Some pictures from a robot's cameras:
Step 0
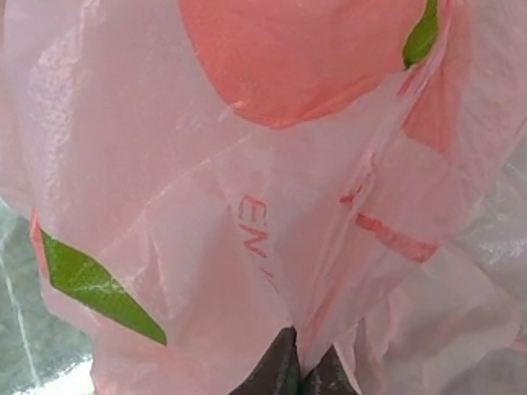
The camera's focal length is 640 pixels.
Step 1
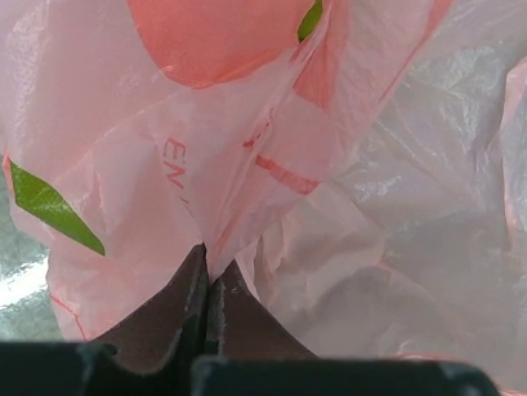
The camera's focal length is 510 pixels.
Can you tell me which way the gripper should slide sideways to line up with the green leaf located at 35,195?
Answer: Left.
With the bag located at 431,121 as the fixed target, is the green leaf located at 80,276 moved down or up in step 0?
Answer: Up.
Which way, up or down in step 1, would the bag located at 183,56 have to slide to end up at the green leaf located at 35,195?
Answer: Down.
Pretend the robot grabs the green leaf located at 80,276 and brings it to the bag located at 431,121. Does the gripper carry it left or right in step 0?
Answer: Right.
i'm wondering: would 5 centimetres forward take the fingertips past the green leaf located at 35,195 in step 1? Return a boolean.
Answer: True
